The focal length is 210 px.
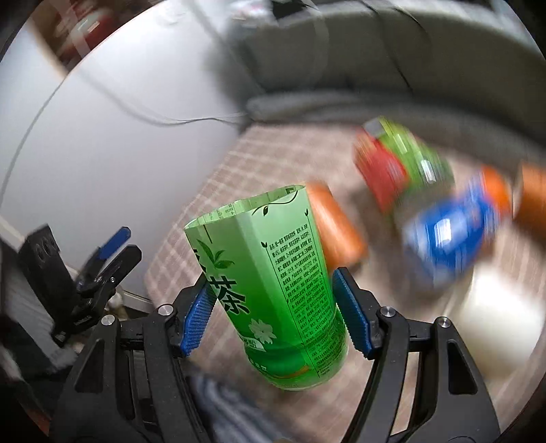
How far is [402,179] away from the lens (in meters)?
0.147

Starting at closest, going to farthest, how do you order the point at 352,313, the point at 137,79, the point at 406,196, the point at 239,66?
the point at 352,313 → the point at 406,196 → the point at 137,79 → the point at 239,66

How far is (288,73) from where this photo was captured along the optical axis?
0.340 meters

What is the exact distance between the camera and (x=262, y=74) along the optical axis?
37.9 centimetres

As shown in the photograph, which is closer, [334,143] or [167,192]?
[334,143]

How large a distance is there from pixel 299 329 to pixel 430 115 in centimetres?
29.1

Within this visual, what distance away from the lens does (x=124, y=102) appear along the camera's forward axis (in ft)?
0.932

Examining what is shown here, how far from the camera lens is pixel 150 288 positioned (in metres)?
0.339

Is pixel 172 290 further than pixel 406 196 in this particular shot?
Yes

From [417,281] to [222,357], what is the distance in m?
0.236

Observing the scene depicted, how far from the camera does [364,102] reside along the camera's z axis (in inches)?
10.53

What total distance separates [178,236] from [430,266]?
387 millimetres

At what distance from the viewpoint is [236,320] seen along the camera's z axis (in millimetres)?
94

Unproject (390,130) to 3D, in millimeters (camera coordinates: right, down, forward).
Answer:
(117, -90, 171)

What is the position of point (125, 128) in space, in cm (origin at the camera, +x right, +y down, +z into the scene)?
(-29.3, -18.2, 31.0)

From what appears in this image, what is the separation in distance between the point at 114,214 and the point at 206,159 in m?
0.254

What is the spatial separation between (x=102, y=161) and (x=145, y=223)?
0.176 metres

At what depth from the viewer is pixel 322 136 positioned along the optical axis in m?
0.322

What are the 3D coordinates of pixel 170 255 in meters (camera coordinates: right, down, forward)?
(-0.190, 0.065, 0.355)

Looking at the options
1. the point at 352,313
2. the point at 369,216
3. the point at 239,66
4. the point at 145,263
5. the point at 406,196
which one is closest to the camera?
the point at 352,313

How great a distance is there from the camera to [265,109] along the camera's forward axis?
0.389 m

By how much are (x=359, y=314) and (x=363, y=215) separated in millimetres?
173

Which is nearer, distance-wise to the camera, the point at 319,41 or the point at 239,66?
the point at 319,41
